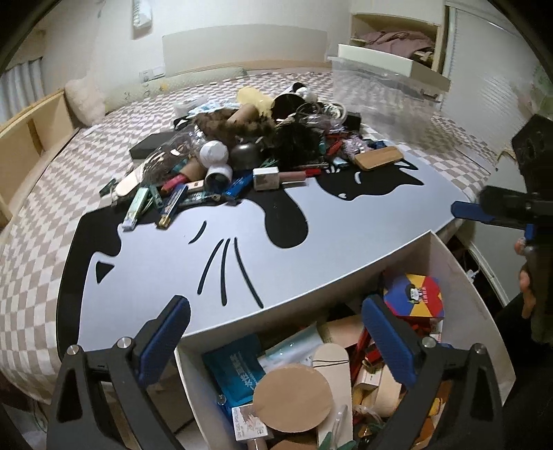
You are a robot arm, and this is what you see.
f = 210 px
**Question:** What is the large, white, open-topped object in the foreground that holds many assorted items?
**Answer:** A storage bin

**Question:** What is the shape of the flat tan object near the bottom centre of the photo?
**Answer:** Round

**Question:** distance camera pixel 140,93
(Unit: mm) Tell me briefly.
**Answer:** That's 837 mm.

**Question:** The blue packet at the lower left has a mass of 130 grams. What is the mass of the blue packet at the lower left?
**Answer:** The blue packet has a mass of 130 grams.

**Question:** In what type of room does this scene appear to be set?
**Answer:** A bedroom

